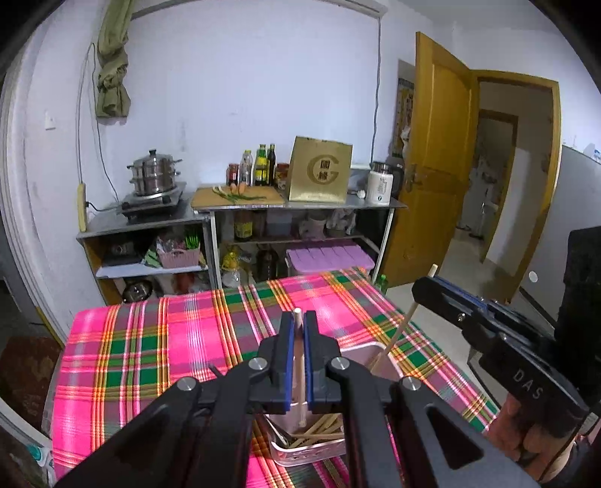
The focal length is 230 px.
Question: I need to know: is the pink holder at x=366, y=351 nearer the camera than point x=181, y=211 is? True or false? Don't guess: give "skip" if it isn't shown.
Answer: true

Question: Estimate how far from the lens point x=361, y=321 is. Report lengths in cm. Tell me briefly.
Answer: Around 46.9 cm.

